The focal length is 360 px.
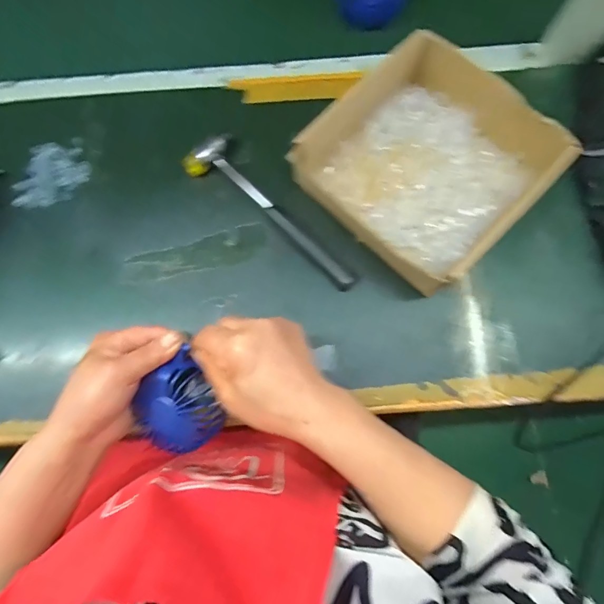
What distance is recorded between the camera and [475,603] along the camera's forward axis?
0.24m

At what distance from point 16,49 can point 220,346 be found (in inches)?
39.65

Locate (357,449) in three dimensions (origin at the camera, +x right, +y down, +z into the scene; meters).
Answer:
(0.042, 0.113, 0.277)

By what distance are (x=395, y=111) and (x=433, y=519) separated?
41.3cm

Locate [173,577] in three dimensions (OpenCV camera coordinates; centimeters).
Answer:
(-6.9, 14.8, 19.6)

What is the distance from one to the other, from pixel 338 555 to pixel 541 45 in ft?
1.91

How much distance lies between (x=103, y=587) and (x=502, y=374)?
0.37 m

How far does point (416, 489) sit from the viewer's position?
272 mm

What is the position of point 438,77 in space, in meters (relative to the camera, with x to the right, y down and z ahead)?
(0.154, -0.254, 0.411)

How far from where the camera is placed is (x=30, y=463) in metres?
0.28

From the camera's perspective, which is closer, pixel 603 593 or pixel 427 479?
pixel 427 479

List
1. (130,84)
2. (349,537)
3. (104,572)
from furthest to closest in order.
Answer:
(130,84)
(349,537)
(104,572)

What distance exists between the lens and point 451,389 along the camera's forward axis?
1.230 feet

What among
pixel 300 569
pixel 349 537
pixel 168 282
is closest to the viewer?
pixel 300 569

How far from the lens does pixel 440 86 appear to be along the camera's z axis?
41.5cm

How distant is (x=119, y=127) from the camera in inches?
16.93

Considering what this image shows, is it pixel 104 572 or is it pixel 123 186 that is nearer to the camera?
pixel 104 572

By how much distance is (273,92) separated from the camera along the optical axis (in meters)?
0.45

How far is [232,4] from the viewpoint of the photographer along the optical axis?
34.61 inches

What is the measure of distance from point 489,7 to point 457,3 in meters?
0.04

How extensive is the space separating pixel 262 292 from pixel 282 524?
0.24 m

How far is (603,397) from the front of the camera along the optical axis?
369mm
